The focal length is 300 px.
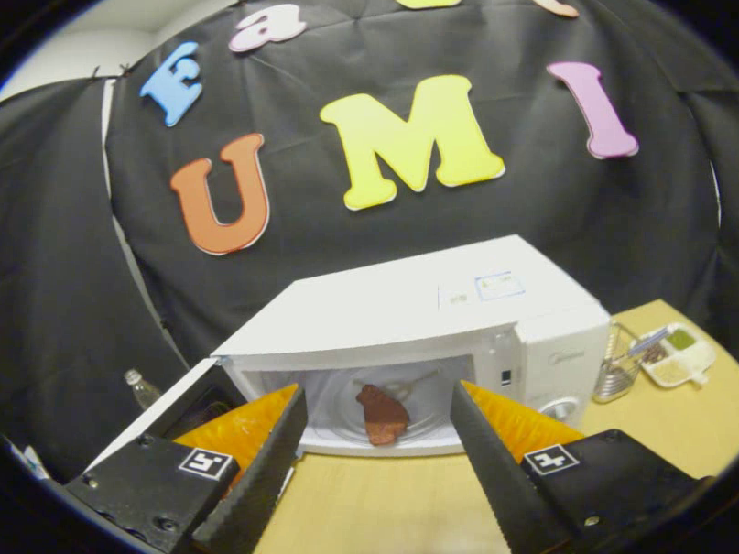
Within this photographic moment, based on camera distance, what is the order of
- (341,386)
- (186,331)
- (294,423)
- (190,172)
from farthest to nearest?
(186,331), (190,172), (341,386), (294,423)

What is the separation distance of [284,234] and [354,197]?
0.644 feet

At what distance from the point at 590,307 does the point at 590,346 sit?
40mm

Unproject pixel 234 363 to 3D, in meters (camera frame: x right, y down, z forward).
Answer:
(-0.162, 0.119, 0.311)

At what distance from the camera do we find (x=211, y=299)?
75.4cm

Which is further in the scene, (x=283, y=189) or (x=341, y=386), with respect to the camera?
(x=283, y=189)

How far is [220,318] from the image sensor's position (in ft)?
2.507

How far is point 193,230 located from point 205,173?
7.15 inches

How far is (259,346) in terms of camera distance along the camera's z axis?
0.313 metres

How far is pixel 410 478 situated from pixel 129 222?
1.091 meters

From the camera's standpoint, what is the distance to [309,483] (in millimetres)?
333

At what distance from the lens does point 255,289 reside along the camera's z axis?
0.724m

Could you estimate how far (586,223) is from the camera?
52.6 centimetres

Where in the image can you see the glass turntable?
(419, 410)

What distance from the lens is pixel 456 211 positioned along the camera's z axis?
594 millimetres

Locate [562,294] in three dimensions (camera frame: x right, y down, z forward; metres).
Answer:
(0.190, 0.020, 0.241)

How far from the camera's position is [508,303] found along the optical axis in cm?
25.9
